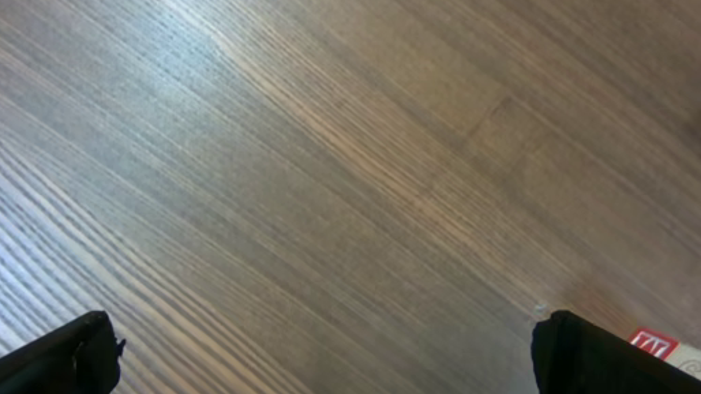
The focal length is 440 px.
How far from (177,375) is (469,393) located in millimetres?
180

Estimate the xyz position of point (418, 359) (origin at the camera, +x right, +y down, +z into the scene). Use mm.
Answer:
(42, 101, 281)

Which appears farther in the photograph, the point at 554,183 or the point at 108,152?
the point at 554,183

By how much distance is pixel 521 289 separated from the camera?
28.8cm

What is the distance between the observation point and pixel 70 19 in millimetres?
257

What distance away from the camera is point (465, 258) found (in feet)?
0.933

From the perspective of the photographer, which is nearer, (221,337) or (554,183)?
(221,337)

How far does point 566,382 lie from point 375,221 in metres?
0.191

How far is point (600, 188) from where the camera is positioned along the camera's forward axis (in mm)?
294

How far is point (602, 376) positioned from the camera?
8.0 cm

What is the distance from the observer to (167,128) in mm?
264

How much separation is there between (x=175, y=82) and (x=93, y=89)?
0.049 meters

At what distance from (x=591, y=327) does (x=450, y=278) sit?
200 millimetres

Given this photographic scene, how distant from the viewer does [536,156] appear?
28.9 centimetres

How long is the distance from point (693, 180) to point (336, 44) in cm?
25.4

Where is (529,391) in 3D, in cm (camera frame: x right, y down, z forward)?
(11.4, 12.4, 28.9)

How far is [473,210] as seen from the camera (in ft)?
0.935

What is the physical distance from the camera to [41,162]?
256 millimetres

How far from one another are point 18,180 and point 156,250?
0.300ft

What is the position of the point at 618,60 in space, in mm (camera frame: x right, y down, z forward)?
(178, -91, 295)
